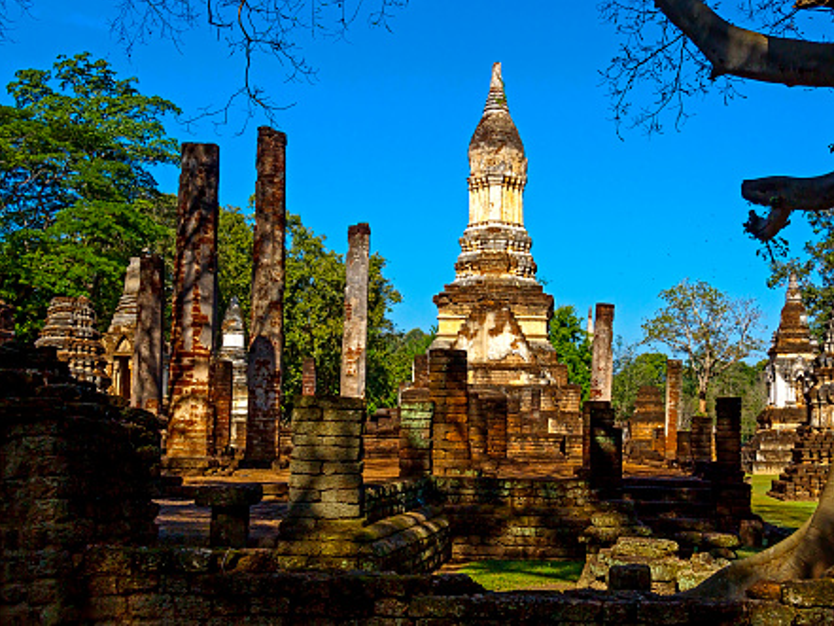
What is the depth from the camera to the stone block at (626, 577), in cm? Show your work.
Edges: (607, 576), (651, 578)
Physical size parallel to the image plane ≈ 29.1 cm
Size in pixels = √((651 − 607)² + (578 − 576)²) = 44 px
Focal length ≈ 990 px
Depth = focal length × physical size ÷ size in pixels = 990 × 29.1 ÷ 44 = 654.8 cm
